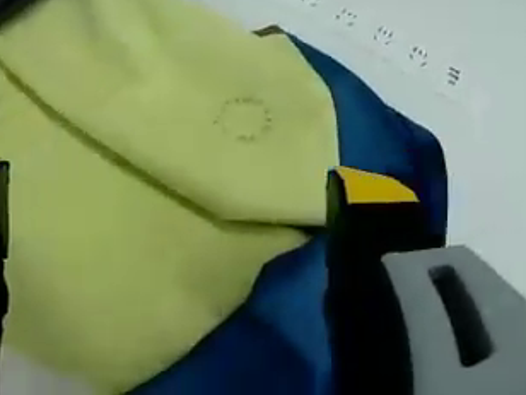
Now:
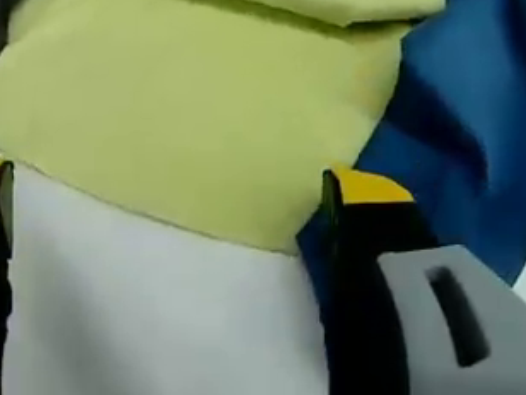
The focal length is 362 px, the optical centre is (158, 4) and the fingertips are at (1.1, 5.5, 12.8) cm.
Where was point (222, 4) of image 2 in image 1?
[109, 156]
